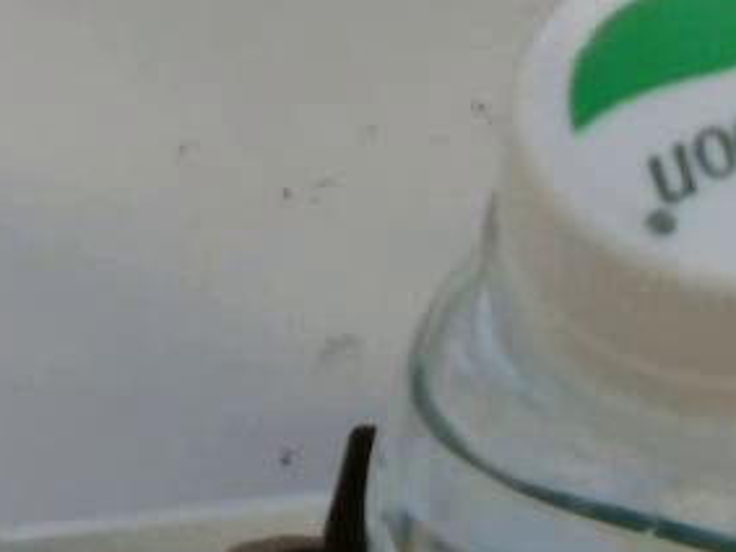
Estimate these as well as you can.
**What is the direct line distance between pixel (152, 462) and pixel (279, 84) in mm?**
143

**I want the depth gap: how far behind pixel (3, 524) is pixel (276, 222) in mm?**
63

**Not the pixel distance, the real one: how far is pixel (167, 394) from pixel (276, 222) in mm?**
67

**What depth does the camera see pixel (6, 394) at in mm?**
427

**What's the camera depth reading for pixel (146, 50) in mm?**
509

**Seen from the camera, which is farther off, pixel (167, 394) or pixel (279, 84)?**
pixel (279, 84)

